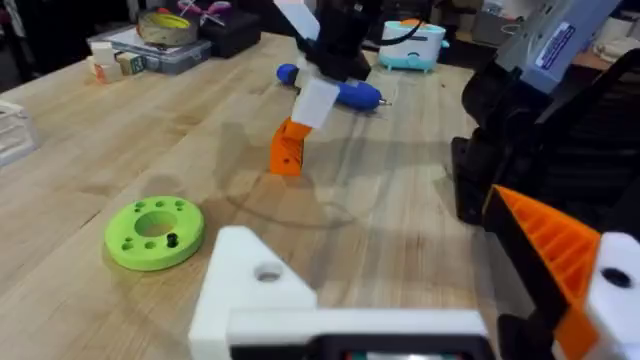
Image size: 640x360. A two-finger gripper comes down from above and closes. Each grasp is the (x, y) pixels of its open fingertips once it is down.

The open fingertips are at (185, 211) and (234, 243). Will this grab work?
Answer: No

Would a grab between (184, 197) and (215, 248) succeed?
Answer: No

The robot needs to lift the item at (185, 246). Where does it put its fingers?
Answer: [[91, 264], [163, 231]]

